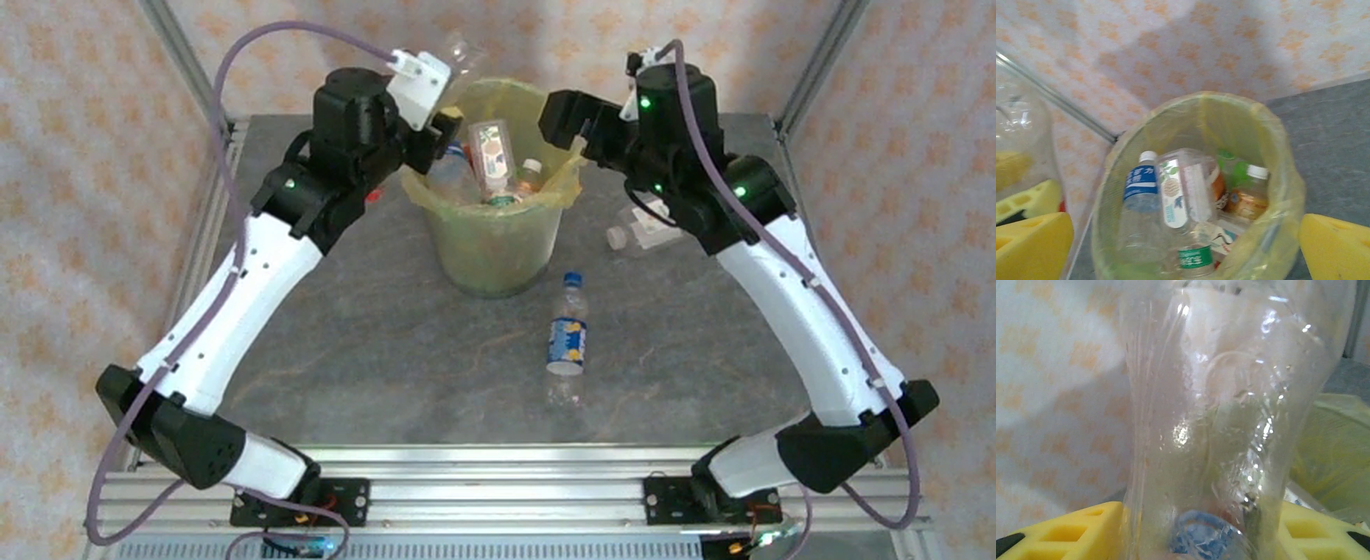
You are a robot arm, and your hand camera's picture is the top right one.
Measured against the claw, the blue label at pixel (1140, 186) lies left.
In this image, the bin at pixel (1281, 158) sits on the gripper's right.
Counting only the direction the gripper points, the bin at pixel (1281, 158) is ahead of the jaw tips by 4.6 inches.
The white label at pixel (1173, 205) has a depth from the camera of 10.3 inches.
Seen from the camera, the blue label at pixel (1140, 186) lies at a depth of 12.2 inches.
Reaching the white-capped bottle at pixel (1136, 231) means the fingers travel 2.4 inches to the left, 6.0 inches down and 5.2 inches forward.
